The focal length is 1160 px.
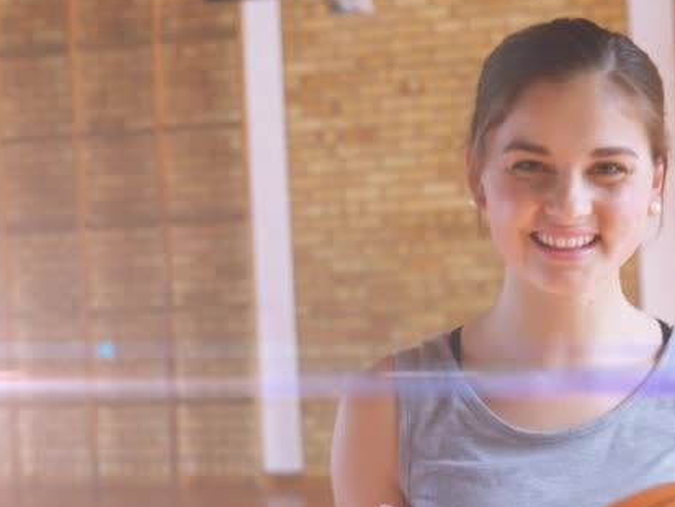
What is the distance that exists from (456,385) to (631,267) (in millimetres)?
4807

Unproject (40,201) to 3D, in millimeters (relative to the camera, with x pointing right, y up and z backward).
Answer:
(-1655, 287, -6424)

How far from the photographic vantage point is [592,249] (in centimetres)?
89

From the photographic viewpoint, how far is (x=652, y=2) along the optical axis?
552cm

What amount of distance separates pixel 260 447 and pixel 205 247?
1.09m

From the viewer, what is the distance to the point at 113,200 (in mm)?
6300

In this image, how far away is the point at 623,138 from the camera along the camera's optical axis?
0.91 m

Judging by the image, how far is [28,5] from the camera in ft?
21.2

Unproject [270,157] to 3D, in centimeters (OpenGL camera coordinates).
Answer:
(-35, 50, -605)

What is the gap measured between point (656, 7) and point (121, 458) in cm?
360

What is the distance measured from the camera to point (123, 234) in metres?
6.29

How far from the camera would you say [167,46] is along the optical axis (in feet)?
20.3

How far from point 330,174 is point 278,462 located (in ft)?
4.98

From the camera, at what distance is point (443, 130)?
5818 mm

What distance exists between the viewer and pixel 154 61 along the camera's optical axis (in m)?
6.15

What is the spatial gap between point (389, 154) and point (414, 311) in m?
0.81

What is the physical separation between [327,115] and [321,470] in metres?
1.83

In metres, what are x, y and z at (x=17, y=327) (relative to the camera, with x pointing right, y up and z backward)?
(-1.79, -0.41, -6.44)
